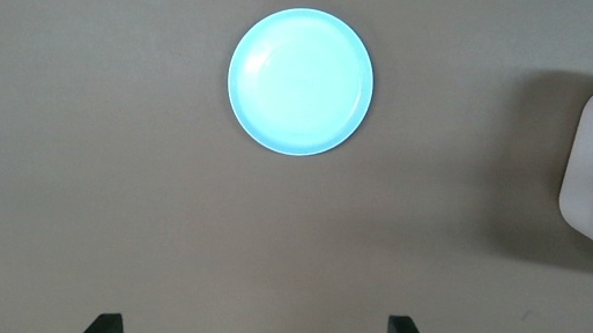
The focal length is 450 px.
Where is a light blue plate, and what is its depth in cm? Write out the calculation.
Pixel: (301, 67)
Endpoints: (300, 9), (300, 155)
Size in pixels = 155 − 9 = 146 px
Actual size ≈ 18.5 cm
Distance = focal length × actual size ÷ size in pixels = 450 × 18.5 ÷ 146 = 57.0 cm
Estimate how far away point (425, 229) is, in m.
0.616
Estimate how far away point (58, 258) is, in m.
0.654
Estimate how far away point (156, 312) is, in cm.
66.0
